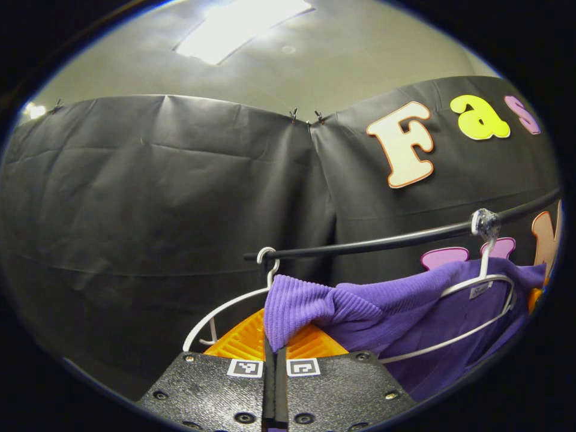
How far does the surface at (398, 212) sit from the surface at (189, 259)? Roughly 60.5 centimetres
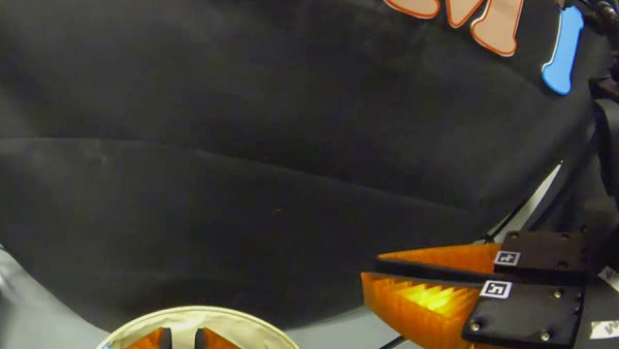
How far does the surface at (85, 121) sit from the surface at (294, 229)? Roughly 44.4 centimetres
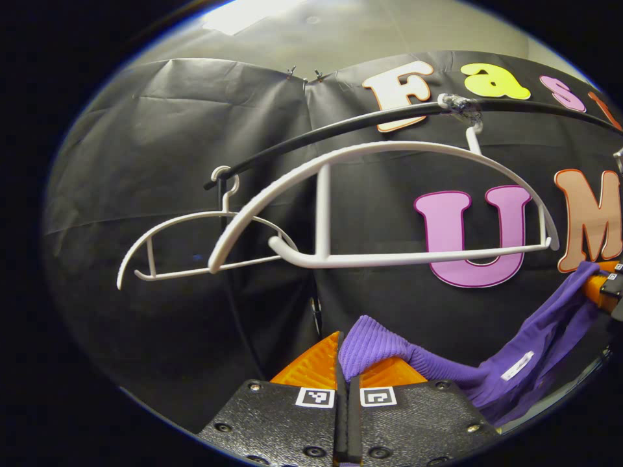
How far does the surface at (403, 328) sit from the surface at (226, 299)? Roughly 46.9 centimetres
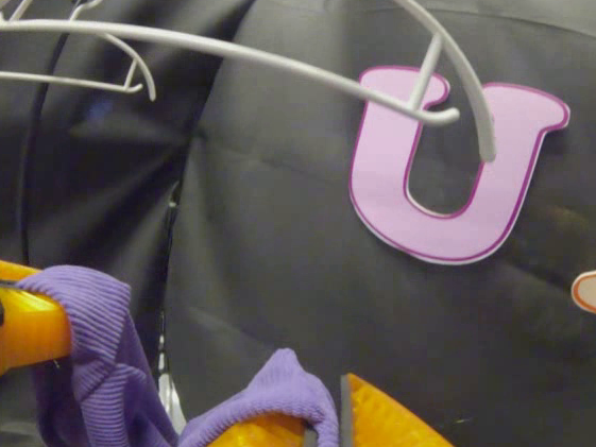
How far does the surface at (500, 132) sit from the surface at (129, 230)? Roughly 69.8 centimetres
